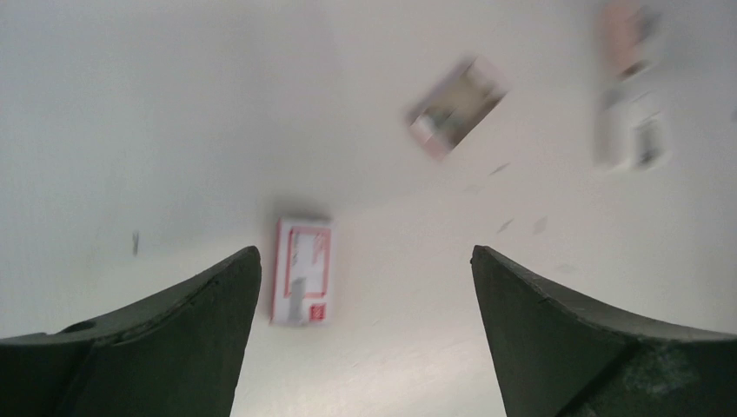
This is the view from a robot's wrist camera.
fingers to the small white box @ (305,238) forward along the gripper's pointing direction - 5.9 cm
